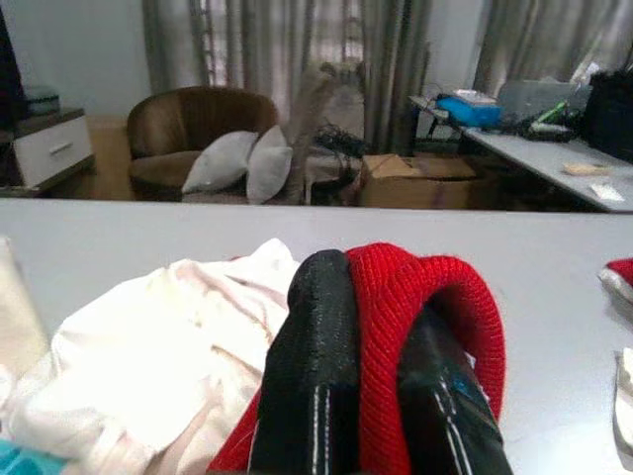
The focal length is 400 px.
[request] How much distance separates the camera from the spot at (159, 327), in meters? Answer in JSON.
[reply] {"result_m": 0.330}
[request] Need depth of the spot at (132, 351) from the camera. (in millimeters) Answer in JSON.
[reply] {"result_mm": 301}
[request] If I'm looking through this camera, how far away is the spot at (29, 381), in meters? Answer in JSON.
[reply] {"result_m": 0.280}
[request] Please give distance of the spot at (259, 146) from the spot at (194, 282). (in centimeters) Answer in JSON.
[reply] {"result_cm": 97.8}
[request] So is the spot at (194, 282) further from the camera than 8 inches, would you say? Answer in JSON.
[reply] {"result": true}
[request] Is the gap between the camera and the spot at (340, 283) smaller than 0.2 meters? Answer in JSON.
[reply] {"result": true}
